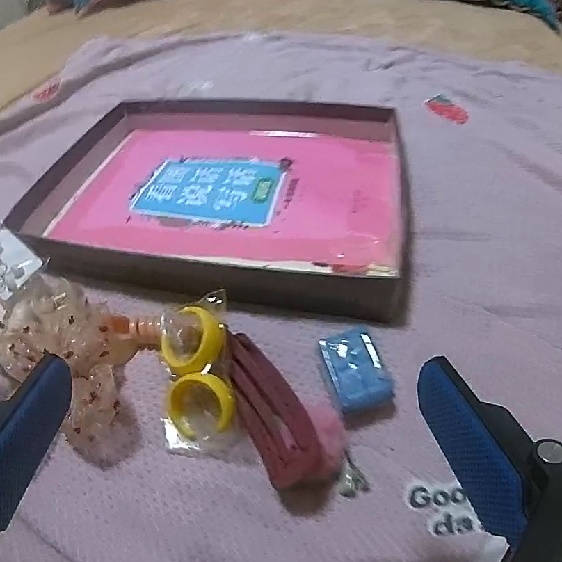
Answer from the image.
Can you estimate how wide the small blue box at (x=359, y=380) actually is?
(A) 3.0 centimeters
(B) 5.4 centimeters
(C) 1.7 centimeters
A
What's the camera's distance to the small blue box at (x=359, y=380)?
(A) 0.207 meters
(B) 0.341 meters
A
